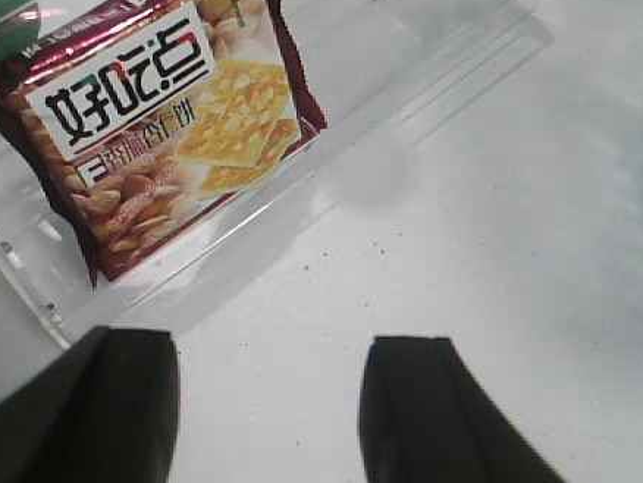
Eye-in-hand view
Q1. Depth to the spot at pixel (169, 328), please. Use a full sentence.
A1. The camera depth at the spot at pixel (169, 328) is 361 mm.

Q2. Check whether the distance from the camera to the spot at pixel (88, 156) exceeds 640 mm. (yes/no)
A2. No

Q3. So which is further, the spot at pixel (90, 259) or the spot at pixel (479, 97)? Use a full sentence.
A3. Of the spot at pixel (90, 259) and the spot at pixel (479, 97), the camera is farther from the spot at pixel (479, 97).

